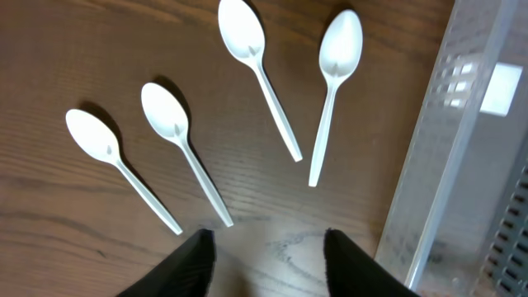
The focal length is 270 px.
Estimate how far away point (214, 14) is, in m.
0.257
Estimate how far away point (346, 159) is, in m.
0.273
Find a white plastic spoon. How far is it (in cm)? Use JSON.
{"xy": [94, 137], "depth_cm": 27.4}
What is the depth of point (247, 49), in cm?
25.2
